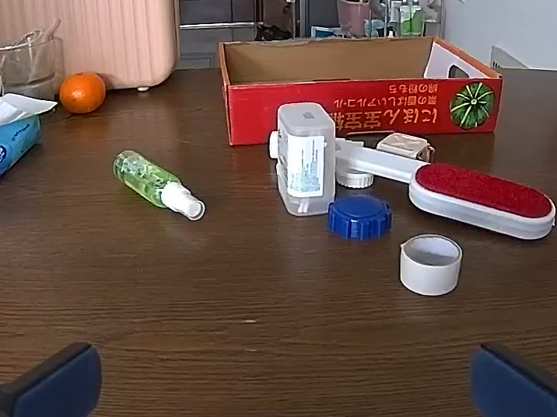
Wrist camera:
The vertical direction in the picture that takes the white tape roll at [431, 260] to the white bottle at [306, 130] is up.
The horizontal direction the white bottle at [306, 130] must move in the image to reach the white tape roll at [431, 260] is right.
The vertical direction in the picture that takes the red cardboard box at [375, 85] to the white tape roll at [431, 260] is down.
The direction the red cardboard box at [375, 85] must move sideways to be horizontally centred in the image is left.
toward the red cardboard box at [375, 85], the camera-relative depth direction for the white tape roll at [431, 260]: farther
